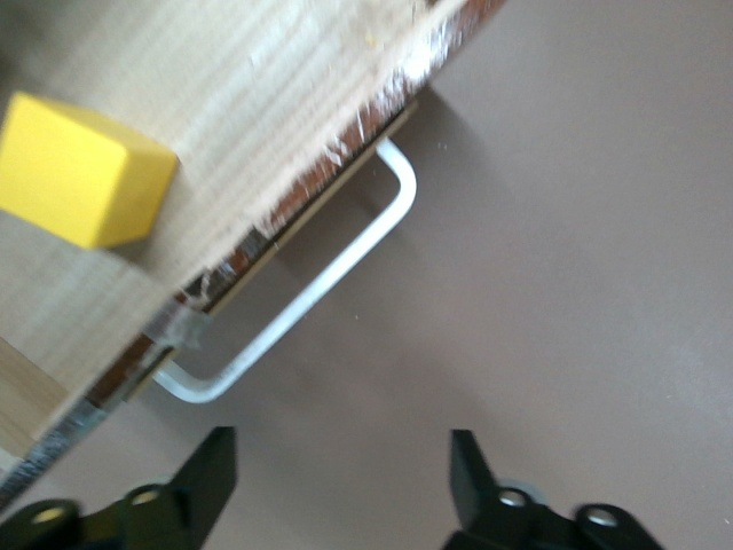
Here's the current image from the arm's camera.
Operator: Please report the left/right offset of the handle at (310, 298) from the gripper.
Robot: Estimate: 19 mm to the left.
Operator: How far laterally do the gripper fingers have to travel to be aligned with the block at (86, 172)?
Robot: It's 110 mm to the left.
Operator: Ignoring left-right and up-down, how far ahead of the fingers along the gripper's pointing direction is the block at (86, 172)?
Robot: 32 mm forward.
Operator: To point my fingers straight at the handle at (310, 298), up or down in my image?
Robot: Head up to aim at the handle at (310, 298).
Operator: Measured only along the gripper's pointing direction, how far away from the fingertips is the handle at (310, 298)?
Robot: I'd say 59 mm.
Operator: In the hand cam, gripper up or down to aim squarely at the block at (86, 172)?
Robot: The gripper should go up.
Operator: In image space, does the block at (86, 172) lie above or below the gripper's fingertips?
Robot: The block at (86, 172) appears above the gripper's fingertips in the 2D image.
